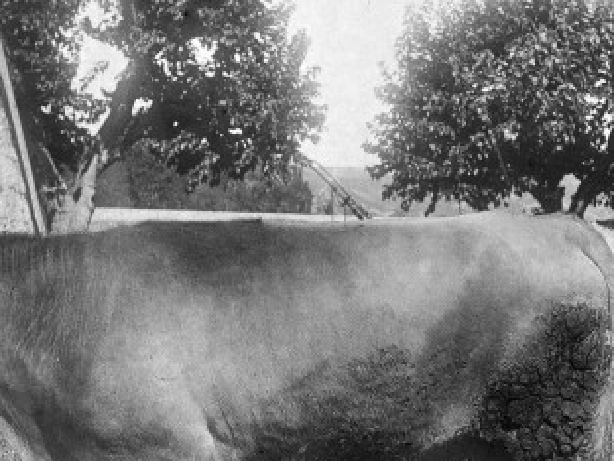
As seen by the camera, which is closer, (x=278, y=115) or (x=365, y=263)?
(x=365, y=263)

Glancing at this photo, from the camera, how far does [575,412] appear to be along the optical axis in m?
6.13

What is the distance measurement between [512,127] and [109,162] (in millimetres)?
9127

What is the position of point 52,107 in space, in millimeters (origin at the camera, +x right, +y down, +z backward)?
(-5629, -2708, -27946)

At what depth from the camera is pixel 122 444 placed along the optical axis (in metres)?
5.76

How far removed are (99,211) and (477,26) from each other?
12.2 meters

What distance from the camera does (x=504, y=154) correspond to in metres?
29.4

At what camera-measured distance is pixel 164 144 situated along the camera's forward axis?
1104 inches

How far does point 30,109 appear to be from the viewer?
89.2 ft

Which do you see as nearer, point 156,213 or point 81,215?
point 81,215

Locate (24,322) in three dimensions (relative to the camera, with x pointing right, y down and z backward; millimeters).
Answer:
(-1371, 447, -6086)

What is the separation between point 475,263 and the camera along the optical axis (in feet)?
20.3

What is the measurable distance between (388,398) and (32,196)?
8.56 metres

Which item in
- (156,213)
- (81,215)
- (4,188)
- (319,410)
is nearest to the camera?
(319,410)

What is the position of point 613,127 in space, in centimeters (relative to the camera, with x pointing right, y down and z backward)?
(722, -244, -2911)

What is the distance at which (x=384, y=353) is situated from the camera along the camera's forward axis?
5996 mm

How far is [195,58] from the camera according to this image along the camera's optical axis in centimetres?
2581

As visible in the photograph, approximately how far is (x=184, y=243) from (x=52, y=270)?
655 mm

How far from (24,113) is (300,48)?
5.89 meters

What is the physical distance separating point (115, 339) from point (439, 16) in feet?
83.5

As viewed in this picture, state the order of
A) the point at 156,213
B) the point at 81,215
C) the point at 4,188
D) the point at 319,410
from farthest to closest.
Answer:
the point at 156,213 → the point at 81,215 → the point at 4,188 → the point at 319,410

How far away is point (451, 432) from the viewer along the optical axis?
6.13 m

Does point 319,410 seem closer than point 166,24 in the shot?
Yes
